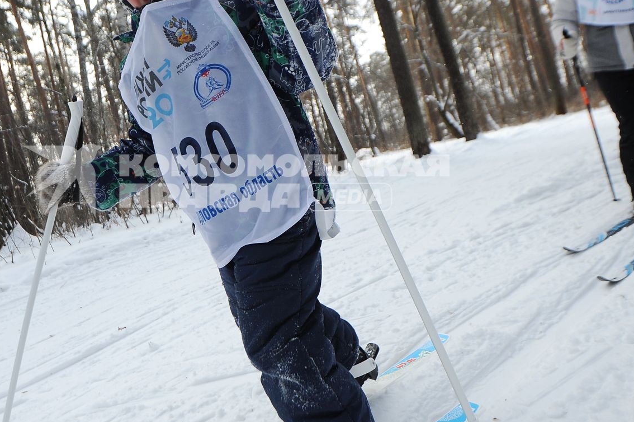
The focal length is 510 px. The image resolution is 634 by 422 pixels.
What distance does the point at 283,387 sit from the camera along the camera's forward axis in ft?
4.55

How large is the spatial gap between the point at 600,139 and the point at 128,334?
6.34 meters

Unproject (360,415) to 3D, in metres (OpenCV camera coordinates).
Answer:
(0.10, 0.54, 1.41)

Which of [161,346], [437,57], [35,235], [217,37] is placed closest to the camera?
[217,37]

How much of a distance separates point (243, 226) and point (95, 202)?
621 millimetres

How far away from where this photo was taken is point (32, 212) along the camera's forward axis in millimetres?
7815

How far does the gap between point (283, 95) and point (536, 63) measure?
2339 centimetres

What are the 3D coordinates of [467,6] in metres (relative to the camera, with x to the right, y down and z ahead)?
(6.54, -9.13, 23.48)

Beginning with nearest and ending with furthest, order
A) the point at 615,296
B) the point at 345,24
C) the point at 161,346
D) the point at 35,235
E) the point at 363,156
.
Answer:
the point at 615,296
the point at 161,346
the point at 35,235
the point at 363,156
the point at 345,24

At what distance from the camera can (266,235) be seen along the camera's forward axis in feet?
4.52

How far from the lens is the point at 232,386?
220cm

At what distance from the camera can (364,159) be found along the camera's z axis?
13.9 meters

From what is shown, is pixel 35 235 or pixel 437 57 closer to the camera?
pixel 35 235

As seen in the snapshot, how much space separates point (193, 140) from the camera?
1.41 metres

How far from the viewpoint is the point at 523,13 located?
79.8 ft

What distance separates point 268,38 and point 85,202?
0.88 meters

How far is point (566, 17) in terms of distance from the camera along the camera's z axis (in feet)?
12.0

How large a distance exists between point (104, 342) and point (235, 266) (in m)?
2.09

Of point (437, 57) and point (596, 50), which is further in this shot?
point (437, 57)

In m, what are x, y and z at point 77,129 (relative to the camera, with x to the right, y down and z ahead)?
(-0.82, -0.28, 1.62)

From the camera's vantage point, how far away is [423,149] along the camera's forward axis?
10319mm

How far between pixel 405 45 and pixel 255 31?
24.0 m

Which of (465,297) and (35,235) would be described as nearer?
(465,297)
